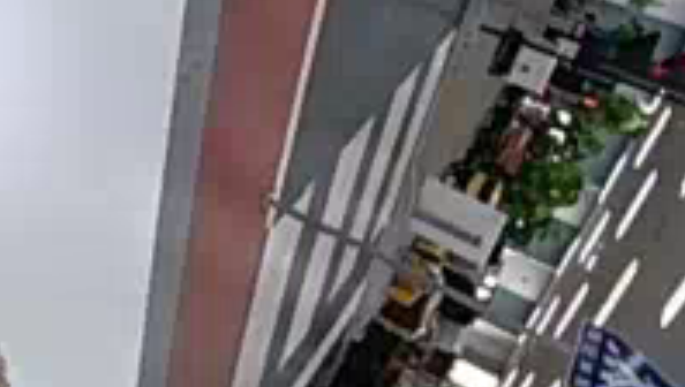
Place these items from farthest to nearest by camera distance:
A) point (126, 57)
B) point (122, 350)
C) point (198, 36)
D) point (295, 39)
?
point (295, 39)
point (198, 36)
point (122, 350)
point (126, 57)

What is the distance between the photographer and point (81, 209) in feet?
1.64

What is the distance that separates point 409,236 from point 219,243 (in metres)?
5.40

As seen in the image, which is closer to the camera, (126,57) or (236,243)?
(126,57)

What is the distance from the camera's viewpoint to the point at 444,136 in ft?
27.58

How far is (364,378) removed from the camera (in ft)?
29.48

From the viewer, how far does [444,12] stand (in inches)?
229.72

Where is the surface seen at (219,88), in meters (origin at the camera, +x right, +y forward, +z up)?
(-0.455, 2.714, 0.388)

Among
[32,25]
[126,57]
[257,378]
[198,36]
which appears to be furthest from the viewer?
[257,378]

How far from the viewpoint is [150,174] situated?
0.57 meters

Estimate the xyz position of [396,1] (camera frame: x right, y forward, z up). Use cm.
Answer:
(30.2, 445.1, 113.2)

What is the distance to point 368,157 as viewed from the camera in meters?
5.55

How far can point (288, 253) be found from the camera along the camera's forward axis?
15.096 feet

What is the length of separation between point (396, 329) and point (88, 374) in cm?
848.3

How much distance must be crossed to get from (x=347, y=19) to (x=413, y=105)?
2565 millimetres

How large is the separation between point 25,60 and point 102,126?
10.2cm

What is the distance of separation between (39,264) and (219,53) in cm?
217.1

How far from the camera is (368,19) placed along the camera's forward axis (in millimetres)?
4057

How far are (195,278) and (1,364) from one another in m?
2.95

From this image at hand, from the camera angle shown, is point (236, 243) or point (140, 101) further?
point (236, 243)

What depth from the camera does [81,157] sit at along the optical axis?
1.551 feet

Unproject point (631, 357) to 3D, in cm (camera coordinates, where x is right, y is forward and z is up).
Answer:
(119.4, 338.6, -68.7)

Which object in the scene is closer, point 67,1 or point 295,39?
point 67,1
